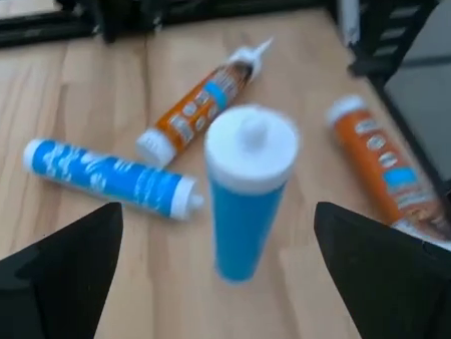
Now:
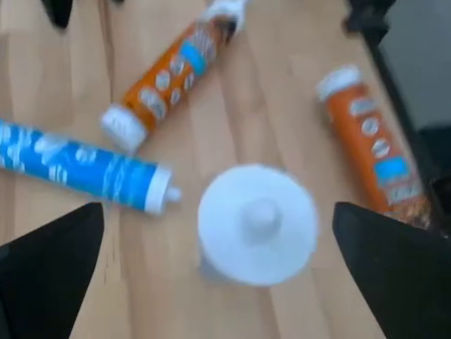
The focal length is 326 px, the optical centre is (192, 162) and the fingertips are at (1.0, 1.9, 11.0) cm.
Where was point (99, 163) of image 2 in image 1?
[133, 173]
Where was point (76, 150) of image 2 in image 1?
[115, 163]
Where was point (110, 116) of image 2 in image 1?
[145, 137]
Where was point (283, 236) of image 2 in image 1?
[270, 142]
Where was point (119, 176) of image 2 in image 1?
[149, 183]
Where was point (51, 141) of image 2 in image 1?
[95, 155]
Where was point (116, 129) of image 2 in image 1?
[149, 146]
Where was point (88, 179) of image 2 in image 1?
[123, 186]
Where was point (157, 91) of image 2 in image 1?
[185, 117]
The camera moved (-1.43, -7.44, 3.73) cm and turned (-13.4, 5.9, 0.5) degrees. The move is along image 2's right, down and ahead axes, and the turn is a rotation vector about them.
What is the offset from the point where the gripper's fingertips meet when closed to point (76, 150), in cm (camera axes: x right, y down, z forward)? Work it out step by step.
Match in image 1: (115, 163)
Lens distortion: small
Without the rotation = (115, 163) rotated by (13.4, -5.9, -0.5) degrees = (75, 85)
Disparity in y = 85 - 150 = -65 px
Pixels from centre = 85 - 162 = -77 px
Depth = (focal length × move down - pixels from centre × move ahead) / disparity = (326 × (-7.44) - (-77) × 3.73) / (-65) = (-2425.44 - (-287.21)) / (-65) = -2138.23 / (-65) = 32.9 cm
Right of the camera = (x - centre x) × depth / focal length = (76 - 192) × 32.9 / 326 = -11.7 cm
Down from the camera = (y - centre y) × depth / focal length = (150 - 162) × 32.9 / 326 = -1.2 cm
From the fingertips = (right, down, depth) - fingertips = (-11.7, -1.2, 32.9) - (1.0, 1.9, 11.0) = (-12.7, -3.1, 21.9) cm
Would the fingertips close on that exact spot? no
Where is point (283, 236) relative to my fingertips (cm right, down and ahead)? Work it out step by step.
Match in image 1: (270, 142)
Lens distortion: small
Without the rotation = (270, 142) rotated by (13.4, -5.9, -0.5) degrees = (237, 63)
Disparity in y = 63 - 236 = -173 px
Pixels from centre = 63 - 162 = -99 px
Depth = (focal length × move down - pixels from centre × move ahead) / disparity = (326 × (-7.44) - (-99) × 3.73) / (-173) = (-2425.44 - (-369.27)) / (-173) = -2056.17 / (-173) = 11.9 cm
Right of the camera = (x - centre x) × depth / focal length = (283 - 192) × 11.9 / 326 = 3.3 cm
Down from the camera = (y - centre y) × depth / focal length = (236 - 162) × 11.9 / 326 = 2.7 cm
From the fingertips = (right, down, depth) - fingertips = (3.3, 2.7, 11.9) - (1.0, 1.9, 11.0) = (2.3, 0.8, 0.9) cm
Would the fingertips close on that exact spot? maybe
